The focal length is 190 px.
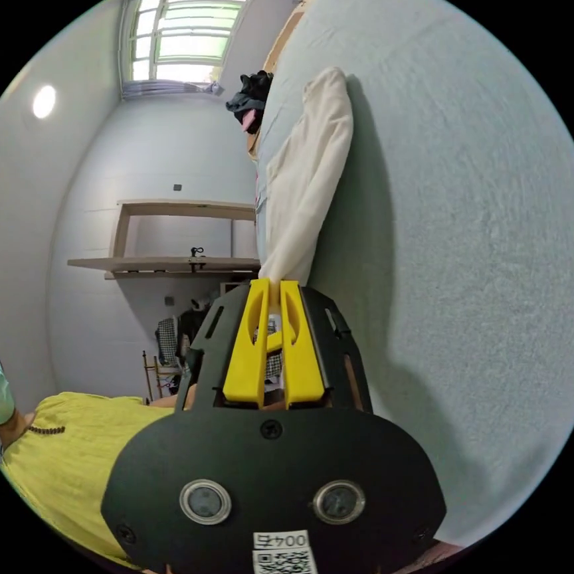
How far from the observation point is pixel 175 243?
2669mm

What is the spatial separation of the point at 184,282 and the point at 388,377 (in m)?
2.662

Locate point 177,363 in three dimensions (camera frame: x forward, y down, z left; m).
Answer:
(1.776, 0.869, 1.232)

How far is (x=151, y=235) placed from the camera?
96.75 inches

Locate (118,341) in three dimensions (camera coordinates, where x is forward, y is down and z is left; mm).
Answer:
(1826, 735, 2292)

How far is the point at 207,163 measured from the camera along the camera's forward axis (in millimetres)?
2540

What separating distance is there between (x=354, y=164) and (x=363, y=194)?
0.195 ft

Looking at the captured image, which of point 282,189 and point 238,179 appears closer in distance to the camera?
point 282,189

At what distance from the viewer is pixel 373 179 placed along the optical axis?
216 millimetres

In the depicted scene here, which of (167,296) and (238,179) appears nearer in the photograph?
(167,296)

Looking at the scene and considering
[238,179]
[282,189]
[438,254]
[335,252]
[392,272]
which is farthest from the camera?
[238,179]

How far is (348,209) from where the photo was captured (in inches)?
10.44

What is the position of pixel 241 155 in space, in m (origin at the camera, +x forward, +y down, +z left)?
(2.760, -2.322, 0.773)

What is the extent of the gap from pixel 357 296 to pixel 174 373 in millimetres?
2468

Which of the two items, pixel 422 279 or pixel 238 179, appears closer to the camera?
pixel 422 279

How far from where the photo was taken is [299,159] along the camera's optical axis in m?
0.378

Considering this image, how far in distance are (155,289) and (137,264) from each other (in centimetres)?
91.9

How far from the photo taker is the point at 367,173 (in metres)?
0.225

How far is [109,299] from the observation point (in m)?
1.819

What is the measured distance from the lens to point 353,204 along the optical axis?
255 millimetres

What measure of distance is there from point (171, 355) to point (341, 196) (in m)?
2.244

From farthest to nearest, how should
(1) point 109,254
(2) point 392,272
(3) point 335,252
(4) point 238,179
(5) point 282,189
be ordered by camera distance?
(4) point 238,179 → (1) point 109,254 → (5) point 282,189 → (3) point 335,252 → (2) point 392,272

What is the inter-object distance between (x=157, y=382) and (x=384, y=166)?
9.765 feet
